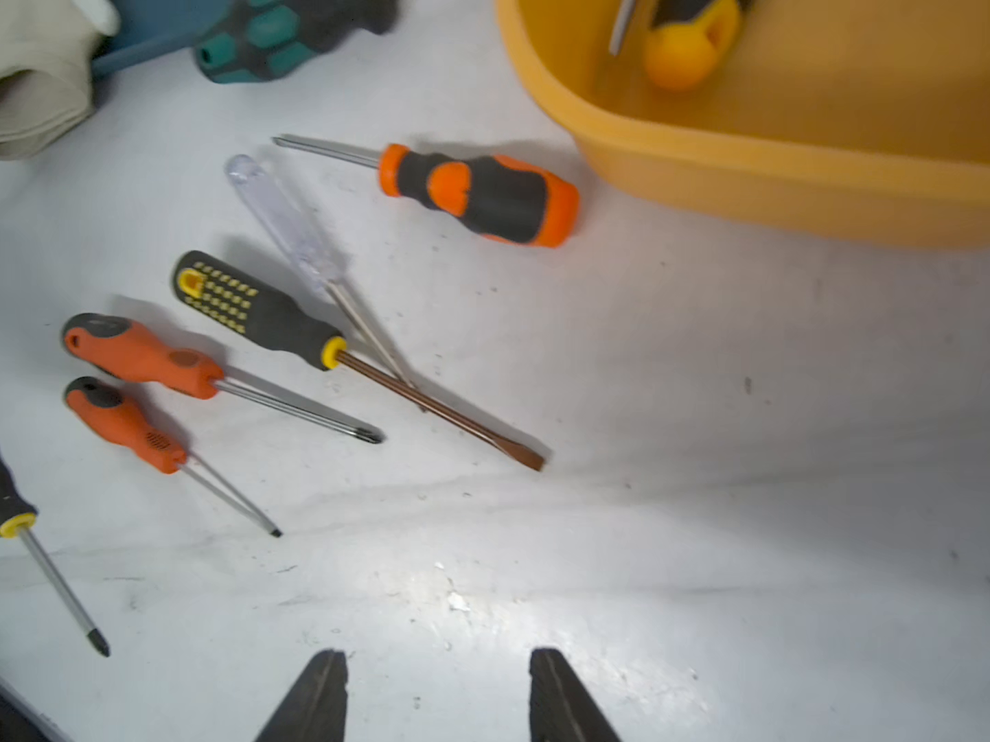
> Please say distance from gripper finger tip until the black-and-yellow screwdriver at pixel x=255, y=310. (in cm)
16.1cm
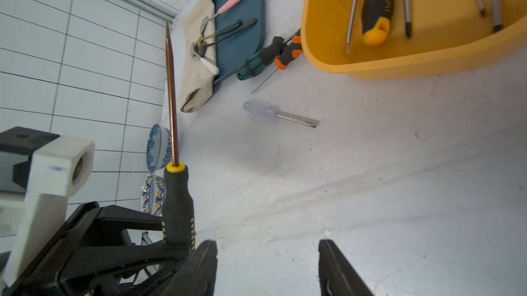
> Please say distance from gripper finger tip until the black-and-yellow screwdriver at pixel x=377, y=8. (in cm)
20.9cm
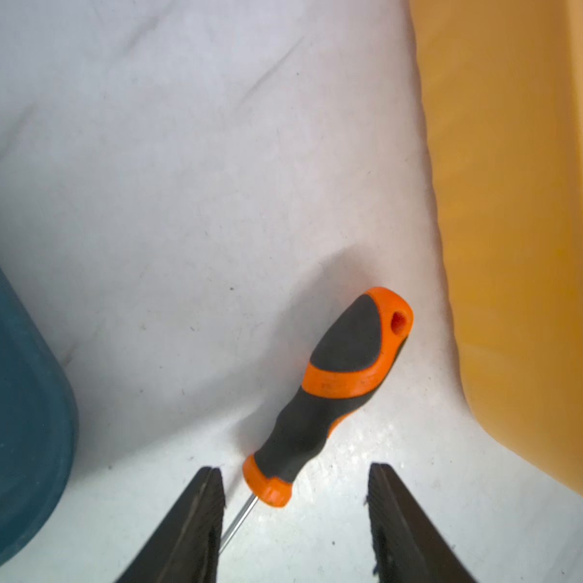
> Please say distance from gripper finger tip until the screwdriver at pixel x=353, y=357. (in cm)
4.0cm
